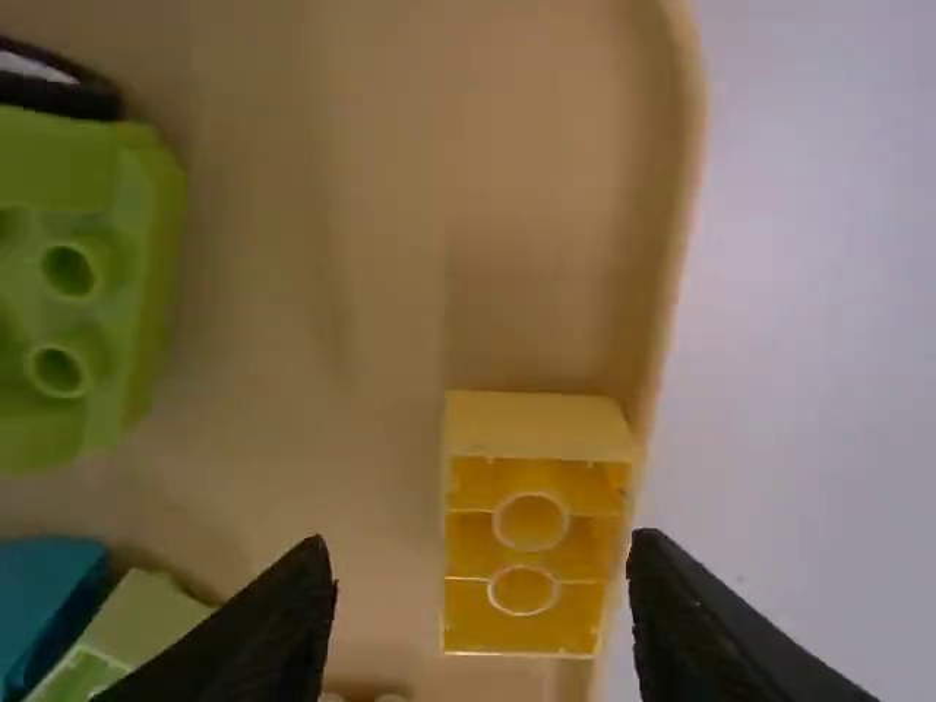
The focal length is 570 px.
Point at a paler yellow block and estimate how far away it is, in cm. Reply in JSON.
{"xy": [537, 464], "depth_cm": 9.5}
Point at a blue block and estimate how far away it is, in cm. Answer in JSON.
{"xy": [53, 576], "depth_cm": 12.0}
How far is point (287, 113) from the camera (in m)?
0.090
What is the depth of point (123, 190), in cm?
7.6
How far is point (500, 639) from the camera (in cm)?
10.8
